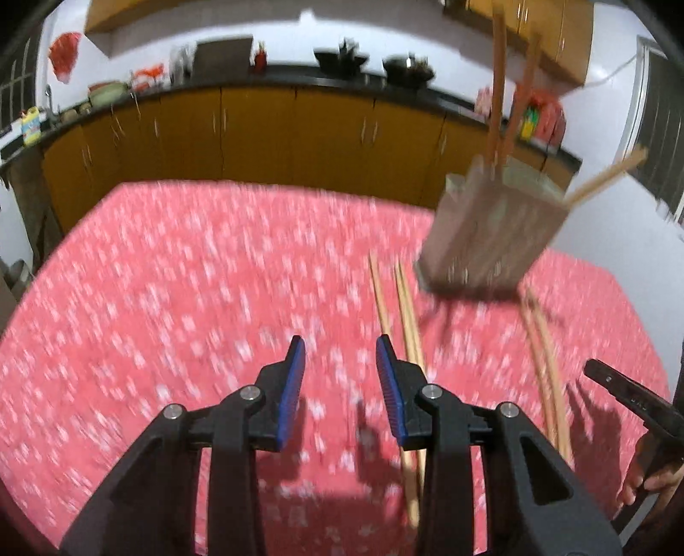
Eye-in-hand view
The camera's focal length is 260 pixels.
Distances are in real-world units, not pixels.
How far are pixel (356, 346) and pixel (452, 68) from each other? 202.9 cm
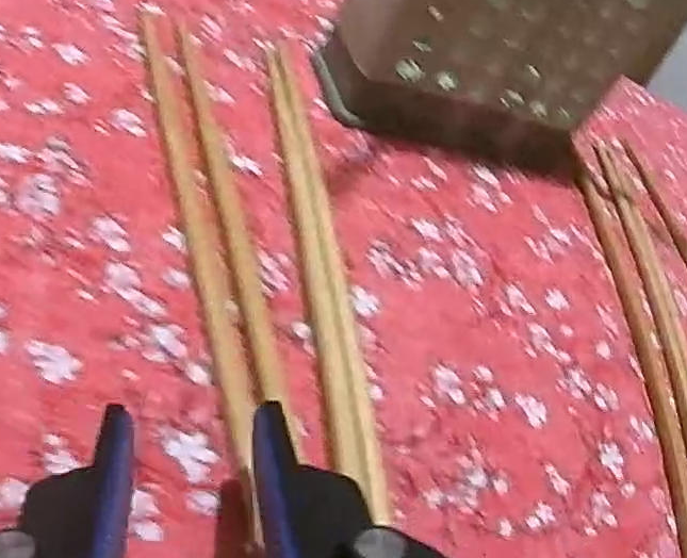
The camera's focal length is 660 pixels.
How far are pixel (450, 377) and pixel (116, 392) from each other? 10.1 cm
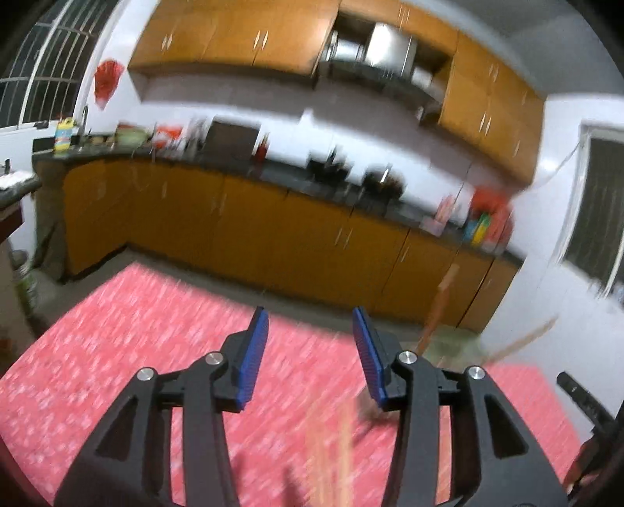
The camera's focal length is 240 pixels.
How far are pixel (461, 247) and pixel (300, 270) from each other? 108.7 cm
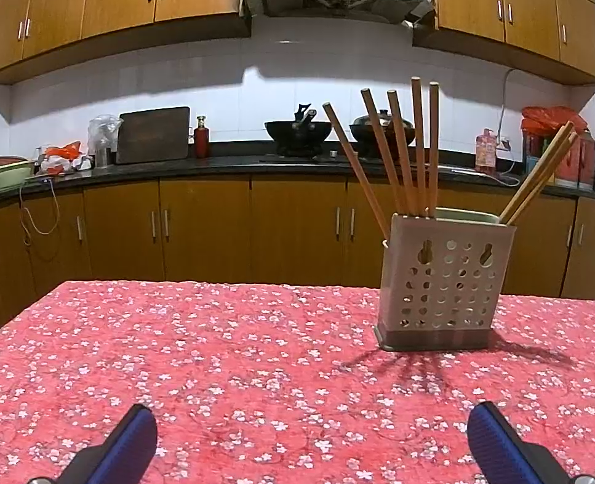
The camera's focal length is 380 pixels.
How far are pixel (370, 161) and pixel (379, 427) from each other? 144.1 cm
